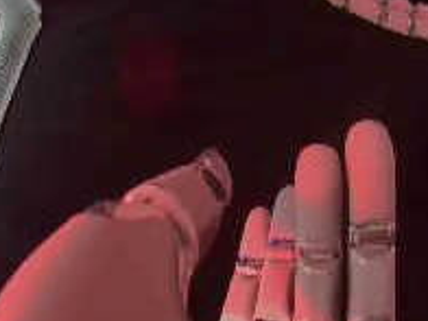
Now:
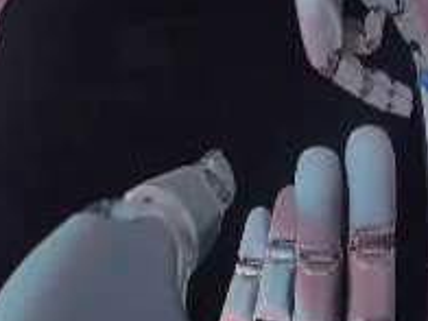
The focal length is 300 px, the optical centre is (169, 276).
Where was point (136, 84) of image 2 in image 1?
[171, 128]
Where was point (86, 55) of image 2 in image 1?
[118, 95]
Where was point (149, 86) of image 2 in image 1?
[185, 131]
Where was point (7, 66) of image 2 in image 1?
[38, 101]
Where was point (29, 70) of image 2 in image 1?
[60, 108]
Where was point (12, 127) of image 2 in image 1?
[42, 165]
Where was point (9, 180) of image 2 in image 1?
[39, 220]
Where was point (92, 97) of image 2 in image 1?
[126, 139]
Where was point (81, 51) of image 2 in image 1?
[114, 91]
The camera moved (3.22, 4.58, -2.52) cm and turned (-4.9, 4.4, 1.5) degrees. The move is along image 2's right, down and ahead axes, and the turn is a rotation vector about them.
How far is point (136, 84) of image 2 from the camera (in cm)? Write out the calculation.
Same point in image 1: (171, 128)
Lens distortion: too large to triangulate
Estimated depth ≈ 81.0 cm
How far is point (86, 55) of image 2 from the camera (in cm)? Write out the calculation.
Same point in image 1: (118, 95)
Lens distortion: too large to triangulate
Estimated depth ≈ 92.2 cm
